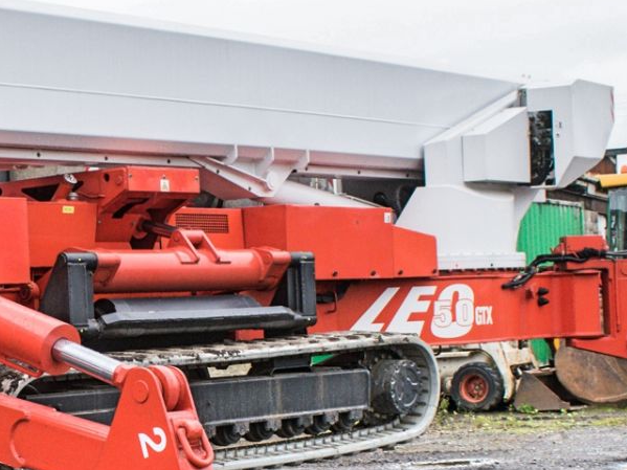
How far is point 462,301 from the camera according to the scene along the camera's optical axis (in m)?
8.69

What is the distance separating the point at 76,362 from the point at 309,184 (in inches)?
140

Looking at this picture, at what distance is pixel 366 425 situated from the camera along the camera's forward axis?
786 centimetres

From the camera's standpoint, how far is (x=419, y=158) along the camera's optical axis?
8.98 m

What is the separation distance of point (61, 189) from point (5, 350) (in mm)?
1910

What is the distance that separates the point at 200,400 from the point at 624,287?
3.58 meters

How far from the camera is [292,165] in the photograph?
26.7 feet

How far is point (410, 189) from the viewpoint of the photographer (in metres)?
9.13

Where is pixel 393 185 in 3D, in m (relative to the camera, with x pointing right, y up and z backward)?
(0.45, 0.28, -9.07)

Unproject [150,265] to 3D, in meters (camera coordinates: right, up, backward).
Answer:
(-0.72, -0.13, -6.82)

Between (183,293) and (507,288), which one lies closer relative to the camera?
(183,293)

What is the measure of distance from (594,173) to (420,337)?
2.60m

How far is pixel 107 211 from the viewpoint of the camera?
715 centimetres

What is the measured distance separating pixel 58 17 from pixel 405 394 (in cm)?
258

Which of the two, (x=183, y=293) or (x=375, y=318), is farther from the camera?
(x=375, y=318)

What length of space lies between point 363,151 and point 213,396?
7.31 feet

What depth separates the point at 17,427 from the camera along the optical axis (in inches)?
211

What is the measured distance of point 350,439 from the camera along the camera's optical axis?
7395 mm

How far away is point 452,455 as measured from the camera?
1229 cm

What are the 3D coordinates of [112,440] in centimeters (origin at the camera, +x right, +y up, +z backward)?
(-65, -66, -493)
